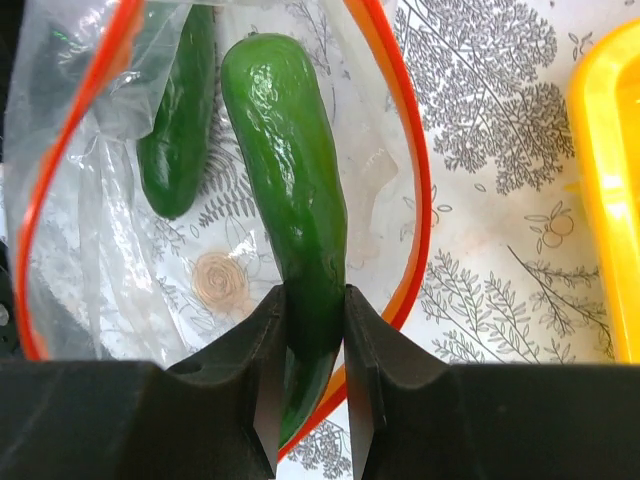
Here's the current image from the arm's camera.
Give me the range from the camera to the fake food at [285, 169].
0.113 m
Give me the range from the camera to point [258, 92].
0.106 m
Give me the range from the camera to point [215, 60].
0.212 m
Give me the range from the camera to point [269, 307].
0.117 m
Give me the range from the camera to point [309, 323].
0.132 m
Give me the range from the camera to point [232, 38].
0.215 m
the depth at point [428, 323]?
0.213 m
